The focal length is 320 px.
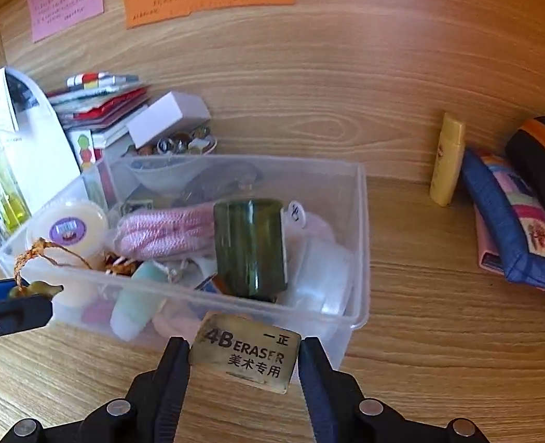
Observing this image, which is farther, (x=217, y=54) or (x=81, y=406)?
(x=217, y=54)

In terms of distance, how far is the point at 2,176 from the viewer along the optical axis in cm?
30.0

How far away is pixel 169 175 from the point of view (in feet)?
0.963

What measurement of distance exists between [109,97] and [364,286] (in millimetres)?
306

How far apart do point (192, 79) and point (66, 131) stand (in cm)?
16.2

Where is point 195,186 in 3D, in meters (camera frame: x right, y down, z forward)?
(-0.071, -0.034, 0.294)

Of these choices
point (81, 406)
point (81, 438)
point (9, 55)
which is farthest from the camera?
point (9, 55)

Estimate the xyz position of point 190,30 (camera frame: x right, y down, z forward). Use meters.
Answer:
(-0.089, -0.230, 0.325)

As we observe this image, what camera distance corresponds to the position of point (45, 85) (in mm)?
383

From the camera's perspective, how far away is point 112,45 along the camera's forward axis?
34.2cm

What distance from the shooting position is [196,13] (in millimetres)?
310

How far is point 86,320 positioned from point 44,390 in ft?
0.212

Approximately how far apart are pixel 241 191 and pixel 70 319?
0.182 m

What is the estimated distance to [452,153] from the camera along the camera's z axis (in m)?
0.293

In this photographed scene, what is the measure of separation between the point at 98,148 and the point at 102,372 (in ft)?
0.788

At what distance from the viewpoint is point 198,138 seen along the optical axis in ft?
1.158

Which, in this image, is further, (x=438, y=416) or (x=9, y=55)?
(x=9, y=55)

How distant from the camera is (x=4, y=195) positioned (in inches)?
12.14

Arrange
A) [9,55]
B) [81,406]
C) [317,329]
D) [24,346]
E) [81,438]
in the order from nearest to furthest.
1. [81,438]
2. [317,329]
3. [81,406]
4. [24,346]
5. [9,55]

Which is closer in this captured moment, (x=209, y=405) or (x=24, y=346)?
(x=209, y=405)

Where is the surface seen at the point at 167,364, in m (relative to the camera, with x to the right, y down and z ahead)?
(-0.034, 0.047, 0.094)

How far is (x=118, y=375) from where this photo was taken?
0.590 ft

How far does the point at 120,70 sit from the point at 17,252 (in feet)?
0.935
